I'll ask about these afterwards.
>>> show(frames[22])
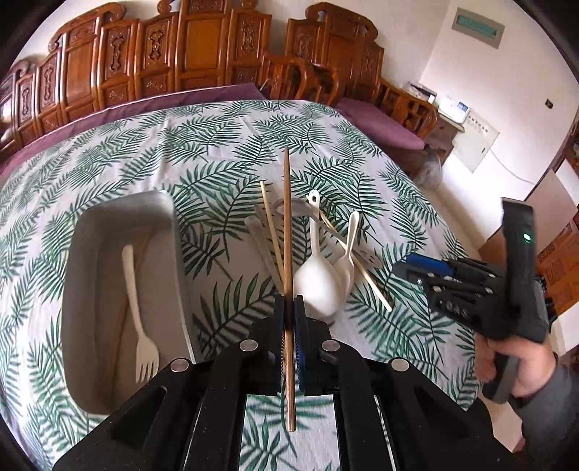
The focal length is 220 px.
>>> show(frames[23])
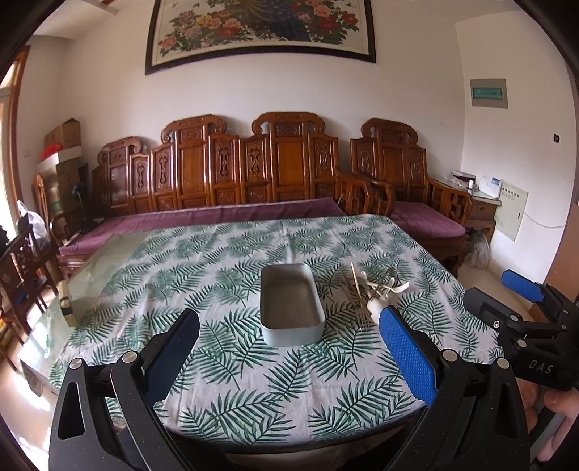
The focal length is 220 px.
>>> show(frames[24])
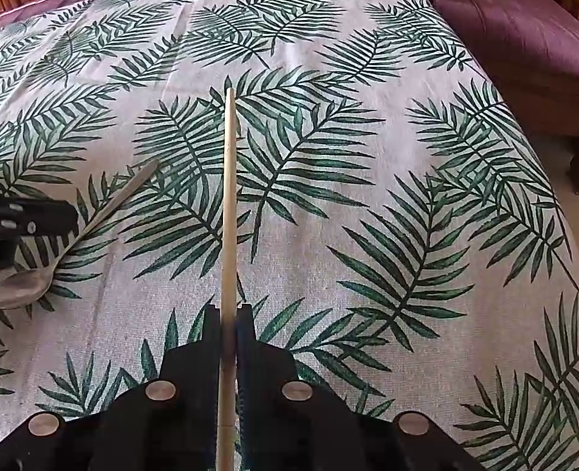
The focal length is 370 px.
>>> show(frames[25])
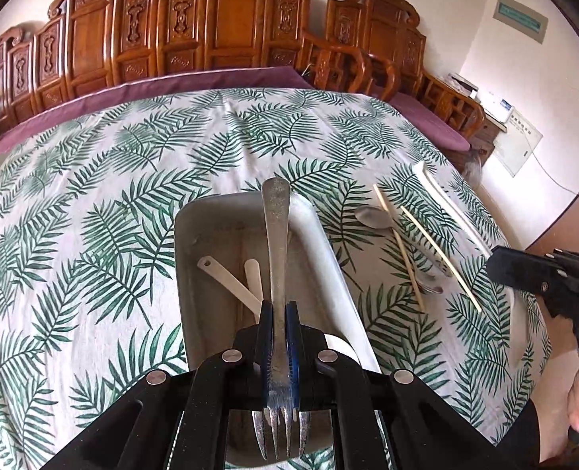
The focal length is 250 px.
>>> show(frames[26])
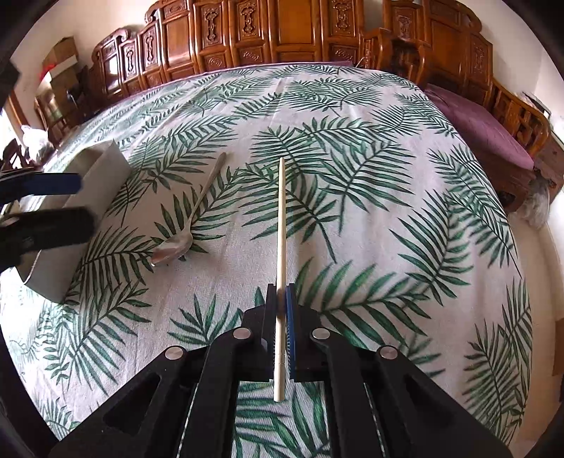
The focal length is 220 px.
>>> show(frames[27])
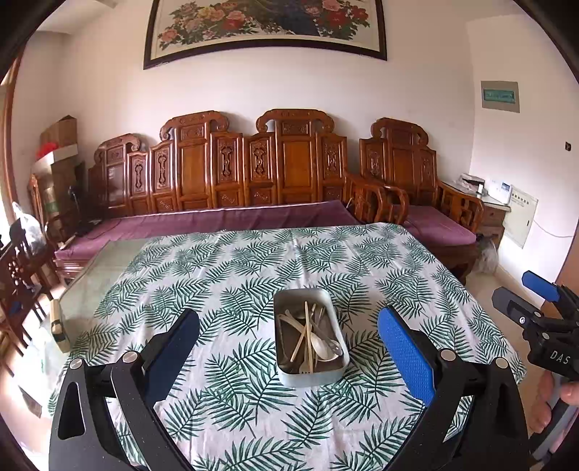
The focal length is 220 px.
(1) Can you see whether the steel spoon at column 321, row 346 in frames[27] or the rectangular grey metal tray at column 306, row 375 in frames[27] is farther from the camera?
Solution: steel spoon
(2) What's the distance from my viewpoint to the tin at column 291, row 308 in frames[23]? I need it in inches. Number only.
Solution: 19.5
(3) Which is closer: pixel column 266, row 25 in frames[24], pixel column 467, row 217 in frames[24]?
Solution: pixel column 467, row 217 in frames[24]
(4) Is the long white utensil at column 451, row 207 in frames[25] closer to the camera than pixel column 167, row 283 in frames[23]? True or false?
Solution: True
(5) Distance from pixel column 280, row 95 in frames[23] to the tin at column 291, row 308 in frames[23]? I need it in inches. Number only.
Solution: 58.7
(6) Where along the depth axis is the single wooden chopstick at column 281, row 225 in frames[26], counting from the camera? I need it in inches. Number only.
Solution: 5.9
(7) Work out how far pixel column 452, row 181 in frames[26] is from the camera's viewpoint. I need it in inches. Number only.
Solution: 6.9
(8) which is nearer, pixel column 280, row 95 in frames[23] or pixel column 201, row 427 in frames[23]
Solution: pixel column 201, row 427 in frames[23]
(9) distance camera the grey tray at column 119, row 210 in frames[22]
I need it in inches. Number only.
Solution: 7.7
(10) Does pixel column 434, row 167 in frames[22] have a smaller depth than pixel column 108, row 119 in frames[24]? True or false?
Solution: False
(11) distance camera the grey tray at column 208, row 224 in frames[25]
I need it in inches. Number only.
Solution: 8.8
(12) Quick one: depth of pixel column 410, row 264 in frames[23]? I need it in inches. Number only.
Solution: 25.2
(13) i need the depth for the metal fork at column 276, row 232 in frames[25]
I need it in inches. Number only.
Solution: 5.9
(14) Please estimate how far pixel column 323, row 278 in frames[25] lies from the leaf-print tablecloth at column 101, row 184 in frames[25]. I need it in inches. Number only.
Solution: 12.4
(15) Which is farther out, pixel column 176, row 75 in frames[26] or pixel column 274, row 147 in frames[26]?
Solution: pixel column 176, row 75 in frames[26]
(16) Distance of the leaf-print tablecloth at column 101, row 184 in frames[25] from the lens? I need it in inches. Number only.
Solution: 10.3
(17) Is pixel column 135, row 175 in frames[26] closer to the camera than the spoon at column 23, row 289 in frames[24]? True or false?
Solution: False
